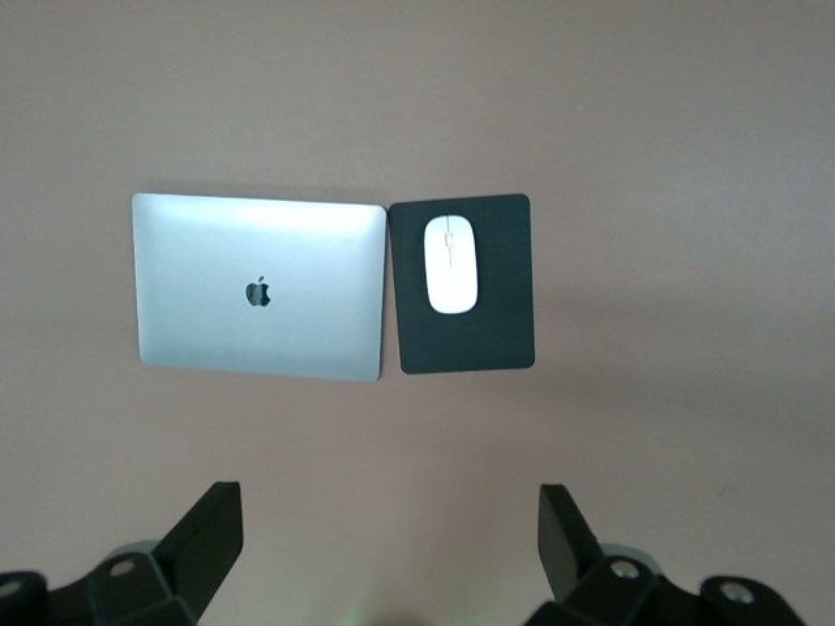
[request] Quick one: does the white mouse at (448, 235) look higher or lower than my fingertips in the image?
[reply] higher
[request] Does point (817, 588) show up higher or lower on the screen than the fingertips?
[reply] lower
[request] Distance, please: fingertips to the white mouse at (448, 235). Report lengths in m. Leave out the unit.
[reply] 0.445
